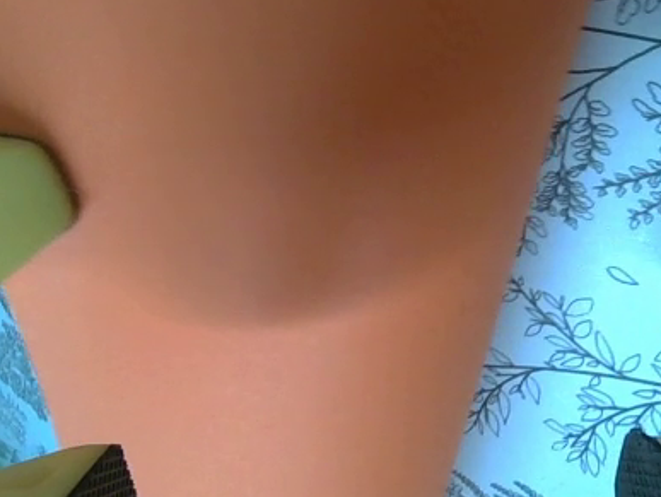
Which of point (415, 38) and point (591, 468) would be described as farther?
point (591, 468)

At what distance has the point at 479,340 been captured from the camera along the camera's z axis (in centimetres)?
13.7

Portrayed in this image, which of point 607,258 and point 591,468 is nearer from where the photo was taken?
point 607,258

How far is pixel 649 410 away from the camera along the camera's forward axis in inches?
5.01

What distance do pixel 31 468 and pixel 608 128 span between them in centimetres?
9.8

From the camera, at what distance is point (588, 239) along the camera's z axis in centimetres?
11.9

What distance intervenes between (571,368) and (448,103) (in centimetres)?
6.6

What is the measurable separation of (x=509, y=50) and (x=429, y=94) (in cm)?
1.4

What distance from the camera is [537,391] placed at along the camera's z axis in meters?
0.143

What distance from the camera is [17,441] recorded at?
390mm

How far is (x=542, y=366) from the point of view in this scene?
139 millimetres

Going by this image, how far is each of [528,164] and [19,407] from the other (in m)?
0.330

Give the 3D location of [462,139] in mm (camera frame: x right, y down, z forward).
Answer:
(21, -17, 104)

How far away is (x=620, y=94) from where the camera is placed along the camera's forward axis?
0.342 feet

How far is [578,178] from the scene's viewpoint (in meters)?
0.115

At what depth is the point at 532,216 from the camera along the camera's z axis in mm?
124

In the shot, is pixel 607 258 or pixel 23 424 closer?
pixel 607 258

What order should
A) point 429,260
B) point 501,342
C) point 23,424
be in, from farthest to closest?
1. point 23,424
2. point 501,342
3. point 429,260

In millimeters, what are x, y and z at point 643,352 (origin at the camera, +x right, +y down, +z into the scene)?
(59, 20, 123)

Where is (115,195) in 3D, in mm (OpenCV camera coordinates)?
(-36, -9, 114)

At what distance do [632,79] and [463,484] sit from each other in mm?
112

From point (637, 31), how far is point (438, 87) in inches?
1.29

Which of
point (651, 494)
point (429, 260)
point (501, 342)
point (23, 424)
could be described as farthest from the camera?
point (23, 424)
